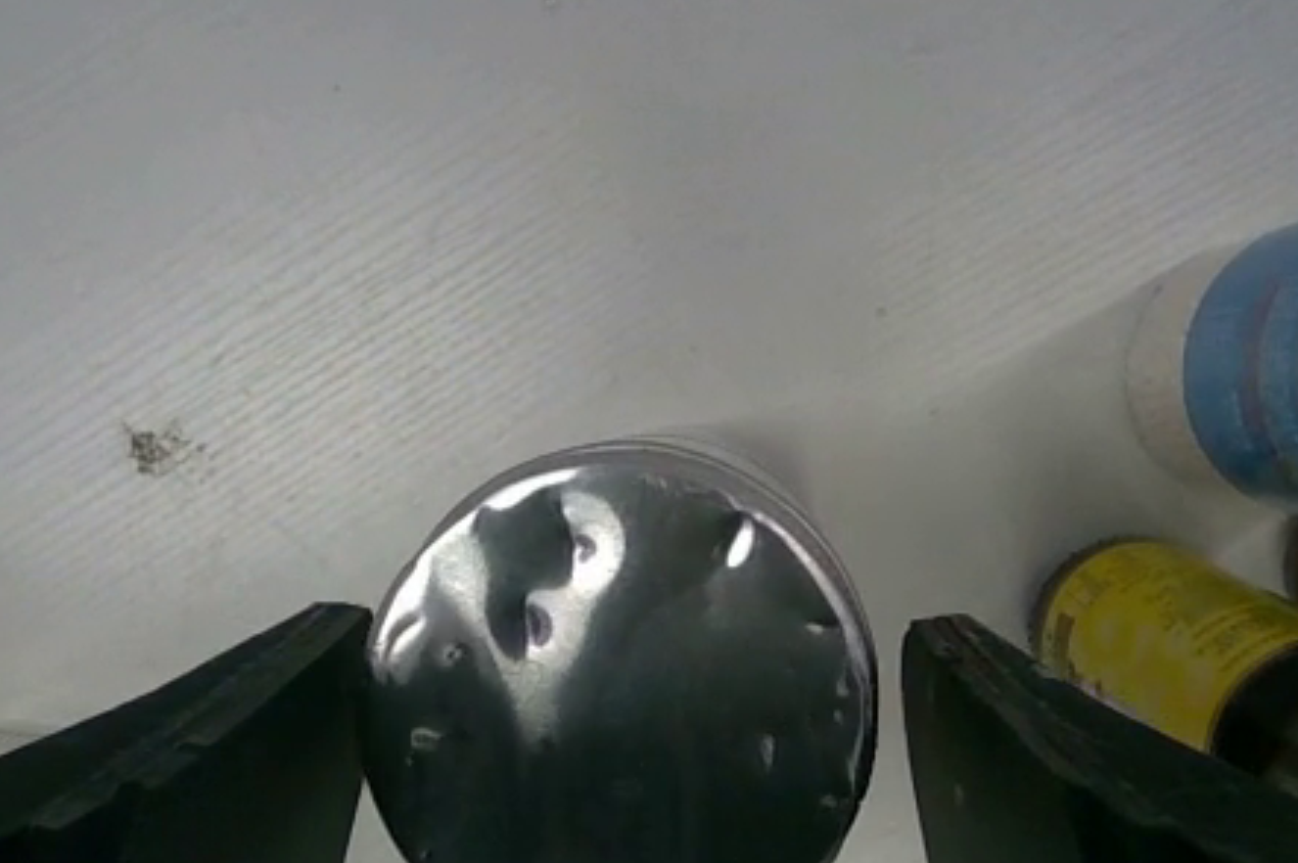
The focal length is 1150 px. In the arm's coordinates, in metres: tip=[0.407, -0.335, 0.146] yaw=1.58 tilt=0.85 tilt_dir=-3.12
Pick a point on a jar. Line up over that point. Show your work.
Jar: pixel (618, 703)
Spot straight below the gripper: (635, 633)
Offset right in the picture ≈ 0.000 m
Offset up in the picture ≈ -0.003 m
Picture right, in the arm's axes = (cos(yaw), sin(yaw)) = (cos(1.58), sin(1.58)) = (-0.009, 1.000)
Picture up, in the arm's axes = (-sin(yaw), cos(yaw)) = (-1.000, -0.009)
Move = offset right × picture right + offset up × picture up = 0.000 × (-0.009, 1.000) + (-0.003) × (-1.000, -0.009) = (0.003, 0.000) m
Goal = tip + move = (0.407, -0.335) + (0.003, 0.000) = (0.410, -0.335) m
Length of the move = √(0.003² + 0.000²) = 0.003 m
Already lined up (within 0.02 m)? 0.003 < 0.02, so yes
